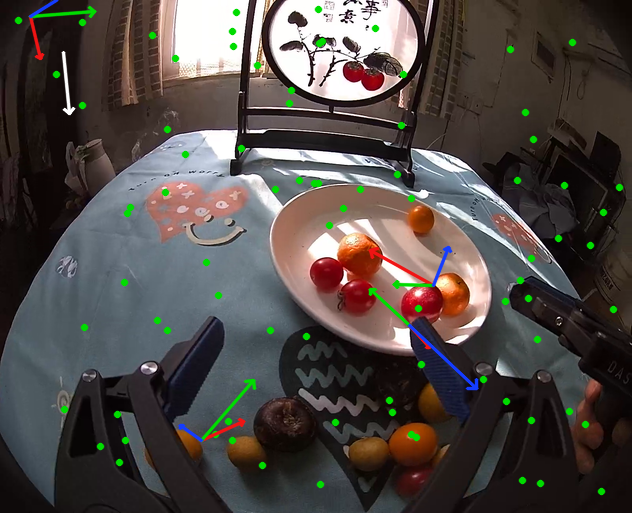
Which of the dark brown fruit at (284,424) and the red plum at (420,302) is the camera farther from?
the red plum
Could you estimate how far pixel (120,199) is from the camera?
~286 millimeters
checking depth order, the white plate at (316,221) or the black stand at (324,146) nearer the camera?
the white plate
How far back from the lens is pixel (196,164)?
~418 millimeters
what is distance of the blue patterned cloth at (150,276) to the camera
~212 millimeters
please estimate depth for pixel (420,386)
~154 millimeters
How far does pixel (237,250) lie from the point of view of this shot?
~264 millimeters
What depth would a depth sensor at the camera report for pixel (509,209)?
~457 millimeters
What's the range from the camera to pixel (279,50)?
~346 millimeters
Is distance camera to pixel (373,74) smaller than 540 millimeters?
yes
